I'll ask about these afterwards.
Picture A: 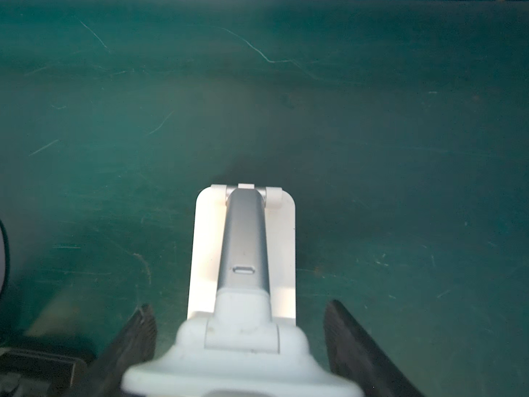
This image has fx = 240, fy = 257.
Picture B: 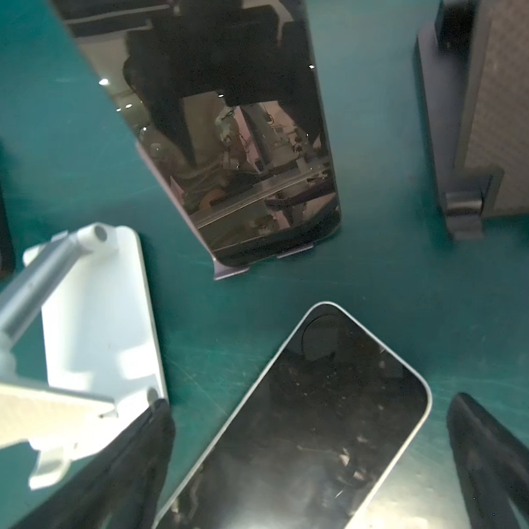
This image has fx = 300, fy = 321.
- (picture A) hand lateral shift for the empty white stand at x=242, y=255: right: 0.2 in
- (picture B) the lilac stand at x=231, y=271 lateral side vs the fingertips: left
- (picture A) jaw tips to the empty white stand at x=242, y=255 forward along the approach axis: 0.9 in
